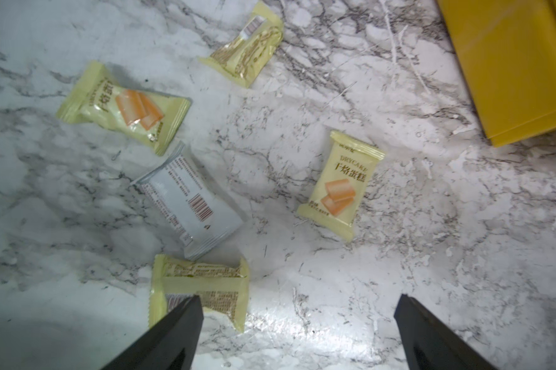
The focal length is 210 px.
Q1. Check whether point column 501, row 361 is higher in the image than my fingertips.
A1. No

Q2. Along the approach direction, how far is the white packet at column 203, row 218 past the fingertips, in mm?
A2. About 82 millimeters

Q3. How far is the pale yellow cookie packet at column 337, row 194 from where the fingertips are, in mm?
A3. About 107 millimeters

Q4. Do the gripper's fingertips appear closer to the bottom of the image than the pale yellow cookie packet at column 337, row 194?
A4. Yes

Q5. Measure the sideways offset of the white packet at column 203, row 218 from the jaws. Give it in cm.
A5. 7.7 centimeters to the left

